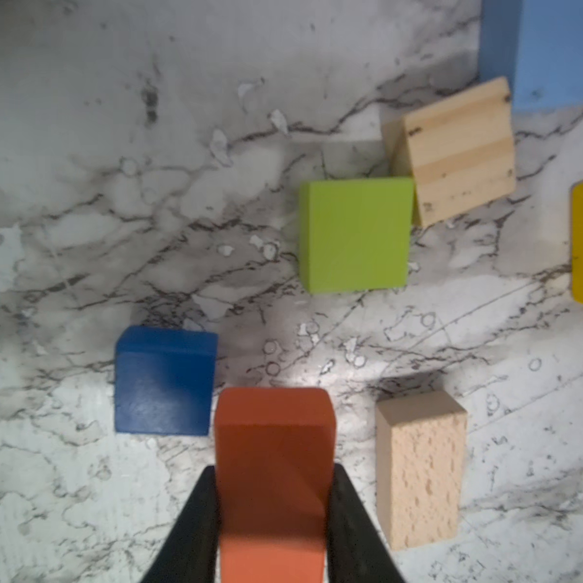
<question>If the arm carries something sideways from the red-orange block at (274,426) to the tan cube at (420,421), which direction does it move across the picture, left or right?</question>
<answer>right</answer>
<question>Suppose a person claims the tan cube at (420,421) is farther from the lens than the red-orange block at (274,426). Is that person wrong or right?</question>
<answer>right</answer>
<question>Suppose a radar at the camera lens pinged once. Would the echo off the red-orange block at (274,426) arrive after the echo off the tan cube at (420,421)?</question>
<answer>no</answer>
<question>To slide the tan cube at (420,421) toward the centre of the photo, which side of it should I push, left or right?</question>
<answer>right</answer>
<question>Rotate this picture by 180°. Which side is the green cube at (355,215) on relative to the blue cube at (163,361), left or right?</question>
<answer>left</answer>
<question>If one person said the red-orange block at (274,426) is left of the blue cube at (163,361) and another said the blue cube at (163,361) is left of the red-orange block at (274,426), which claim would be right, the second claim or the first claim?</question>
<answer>the second claim</answer>
